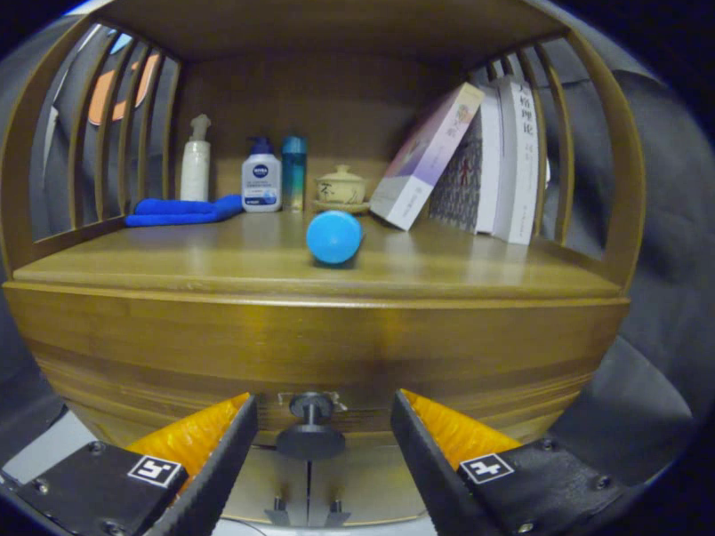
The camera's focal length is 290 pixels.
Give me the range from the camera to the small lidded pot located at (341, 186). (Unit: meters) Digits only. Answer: 0.383
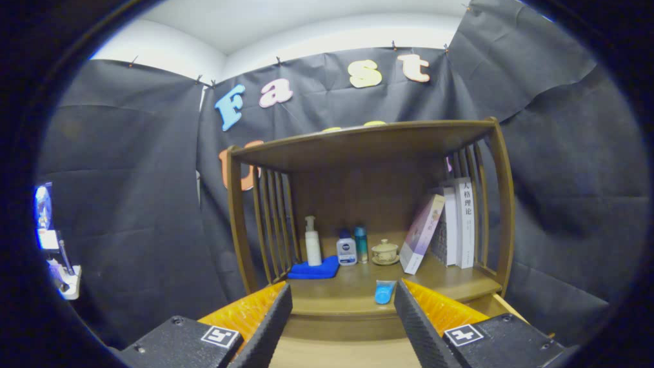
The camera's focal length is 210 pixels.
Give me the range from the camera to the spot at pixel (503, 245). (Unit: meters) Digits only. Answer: 0.273
